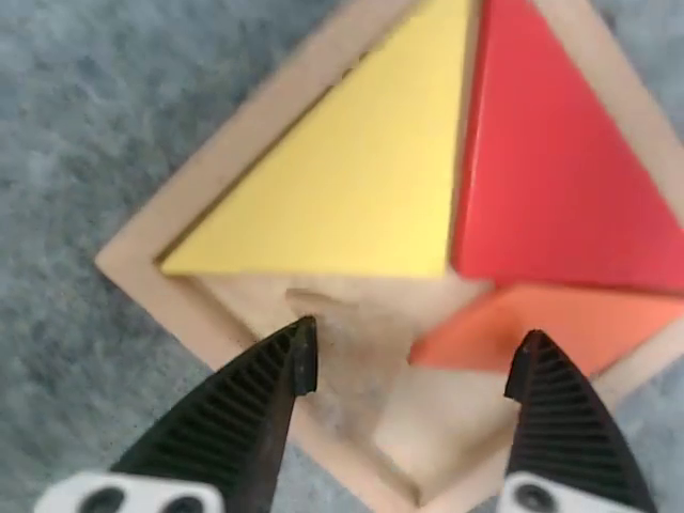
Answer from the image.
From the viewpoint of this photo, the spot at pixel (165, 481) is 7cm away.
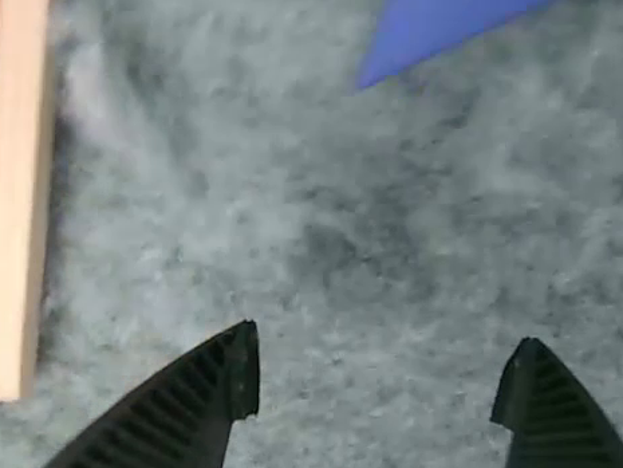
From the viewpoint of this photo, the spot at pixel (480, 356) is 15cm away.
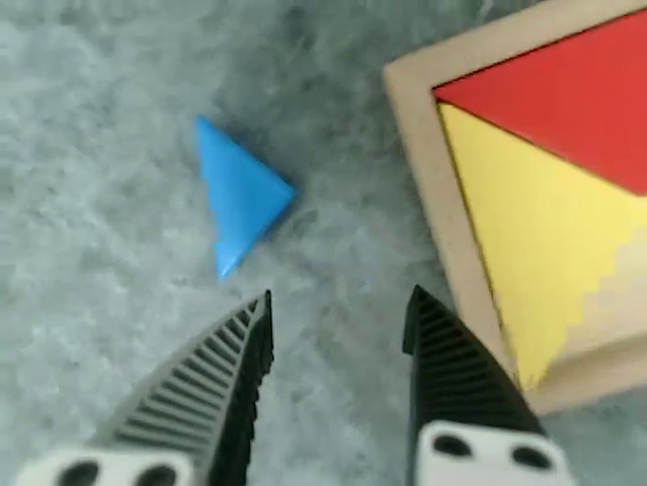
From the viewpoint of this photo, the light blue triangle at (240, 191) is 13cm away.
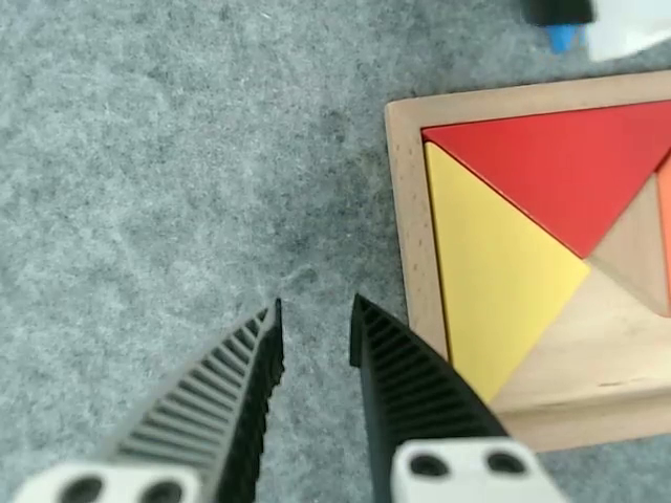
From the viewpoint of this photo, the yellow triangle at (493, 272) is 16cm away.
